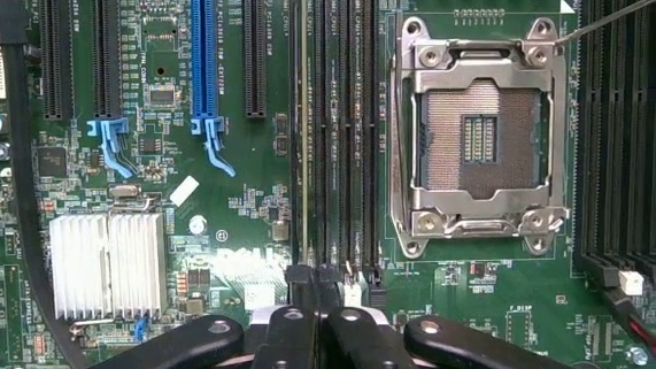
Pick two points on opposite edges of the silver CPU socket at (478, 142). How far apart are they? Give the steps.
Actual size ≈ 8.3 cm
Endpoints: (477, 42), (479, 237)
Apparent size = sqrt((479 - 477)^2 + (237 - 42)^2) = 195 px
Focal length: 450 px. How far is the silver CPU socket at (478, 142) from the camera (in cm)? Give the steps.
Depth = focal length * actual size / apparent size = 450 * 8.3 / 195 = 19.2 cm
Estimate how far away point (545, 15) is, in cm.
19.2
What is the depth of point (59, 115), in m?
0.183
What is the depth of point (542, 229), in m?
0.193
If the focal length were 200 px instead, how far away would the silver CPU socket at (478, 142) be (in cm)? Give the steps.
Depth = focal length * actual size / apparent size = 200 * 8.3 / 195 = 8.5 cm
